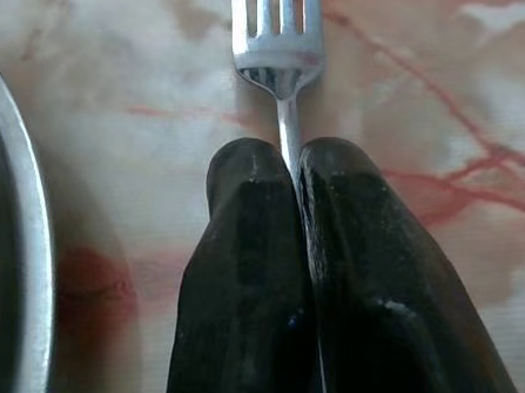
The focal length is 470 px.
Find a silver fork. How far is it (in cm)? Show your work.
Position in the image: (282, 60)
Edge pixels: (232, 51), (323, 44)
Span in pixels = sqrt((323 - 232)^2 + (51 - 44)^2) = 91 px
Physical span: about 2.6 cm
Depth = focal length * physical span / span in pixels = 470 * 2.6 / 91 = 13.4 cm
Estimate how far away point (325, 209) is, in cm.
7.1
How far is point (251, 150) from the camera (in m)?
0.099
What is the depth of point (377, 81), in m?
0.131
